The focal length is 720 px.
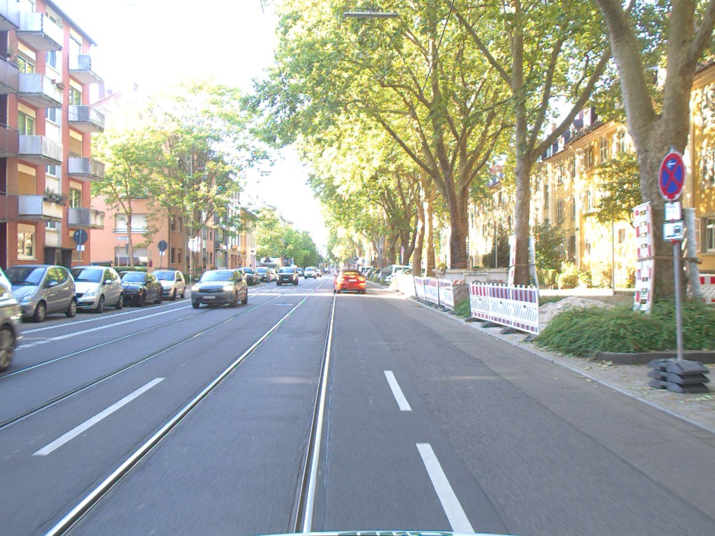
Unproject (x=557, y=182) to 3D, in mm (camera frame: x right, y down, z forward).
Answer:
(16370, -6619, 58911)

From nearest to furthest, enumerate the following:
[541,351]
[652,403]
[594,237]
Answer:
[652,403]
[541,351]
[594,237]

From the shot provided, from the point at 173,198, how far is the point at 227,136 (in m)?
14.8

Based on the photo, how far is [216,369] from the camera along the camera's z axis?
1089 centimetres

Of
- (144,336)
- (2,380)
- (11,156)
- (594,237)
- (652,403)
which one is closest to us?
(652,403)

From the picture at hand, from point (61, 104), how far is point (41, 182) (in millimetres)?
3929

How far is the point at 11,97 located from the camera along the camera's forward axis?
1317 inches

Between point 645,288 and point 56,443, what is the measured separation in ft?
36.7

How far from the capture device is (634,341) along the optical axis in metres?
11.6

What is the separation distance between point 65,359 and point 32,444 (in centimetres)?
646

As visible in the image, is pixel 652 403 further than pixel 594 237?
No

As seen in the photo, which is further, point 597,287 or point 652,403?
point 597,287

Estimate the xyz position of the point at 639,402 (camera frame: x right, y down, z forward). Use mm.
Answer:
(3444, 1572, 8835)

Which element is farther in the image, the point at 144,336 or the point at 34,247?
the point at 34,247

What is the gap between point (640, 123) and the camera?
13825 millimetres

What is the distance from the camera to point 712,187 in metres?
33.5

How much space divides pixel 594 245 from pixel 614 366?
40.1 m

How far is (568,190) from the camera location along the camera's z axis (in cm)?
5644

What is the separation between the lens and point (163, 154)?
2265 inches

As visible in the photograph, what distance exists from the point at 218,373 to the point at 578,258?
45.7 m

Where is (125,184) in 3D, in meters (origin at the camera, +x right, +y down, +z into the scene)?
(-18.50, -6.36, 57.48)

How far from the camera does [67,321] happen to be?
21805 millimetres

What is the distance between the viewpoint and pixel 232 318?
2236cm
